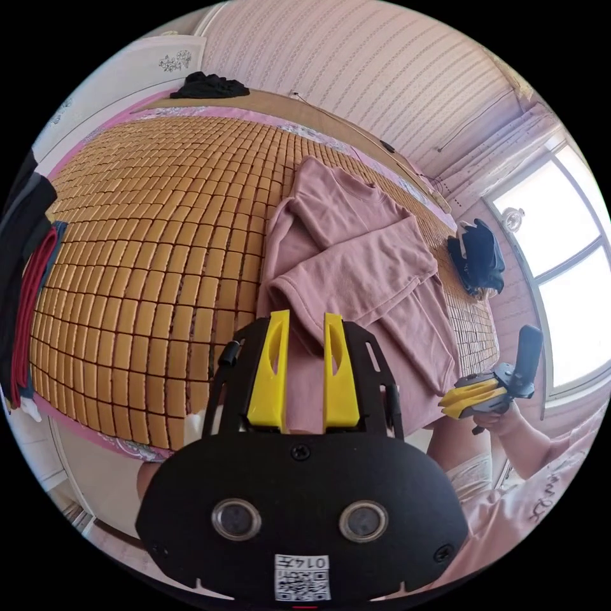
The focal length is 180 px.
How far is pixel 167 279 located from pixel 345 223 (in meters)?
0.354

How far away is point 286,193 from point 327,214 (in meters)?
0.102

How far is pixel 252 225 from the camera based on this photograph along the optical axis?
0.886ft

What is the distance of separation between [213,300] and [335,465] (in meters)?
0.221

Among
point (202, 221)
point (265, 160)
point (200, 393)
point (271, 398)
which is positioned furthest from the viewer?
point (265, 160)

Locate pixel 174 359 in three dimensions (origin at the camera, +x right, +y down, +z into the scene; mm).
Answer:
(-154, 54, 172)

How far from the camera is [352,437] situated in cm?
5.0

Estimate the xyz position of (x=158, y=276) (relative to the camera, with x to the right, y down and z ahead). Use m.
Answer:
(-0.197, -0.048, 0.188)

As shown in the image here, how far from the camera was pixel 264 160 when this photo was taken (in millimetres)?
348

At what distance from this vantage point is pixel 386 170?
0.753 meters

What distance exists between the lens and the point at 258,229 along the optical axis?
0.273 meters

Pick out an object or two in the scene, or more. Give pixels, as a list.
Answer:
- pink long sleeve [356, 267]

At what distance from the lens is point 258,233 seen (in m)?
0.271

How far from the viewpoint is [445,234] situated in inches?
32.20

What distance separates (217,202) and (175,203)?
2.99 inches

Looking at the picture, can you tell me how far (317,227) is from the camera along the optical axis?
305 mm

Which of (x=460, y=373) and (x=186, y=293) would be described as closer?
(x=186, y=293)

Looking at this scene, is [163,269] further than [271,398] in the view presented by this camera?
Yes
